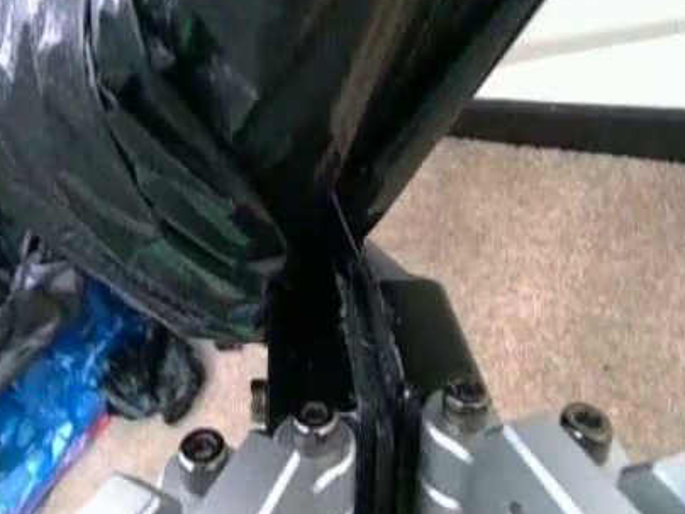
am i right that the spot at pixel 653,362 is further from camera than the spot at pixel 531,257
Reply YES or NO. -> NO
Which has more distance from the camera: the spot at pixel 568,114 or the spot at pixel 585,346? -> the spot at pixel 568,114
I need to know if the spot at pixel 640,221 is closer than 30 centimetres to the camera. Reply YES or NO. -> NO
How far is the spot at pixel 628,279 from where the picture was taken? A rough figure will do. Write numbers in words. -> fifty-five centimetres
Estimate the camera's range to the spot at pixel 529,336. A rough figure will do. Write numbers in words. -> fifty-six centimetres
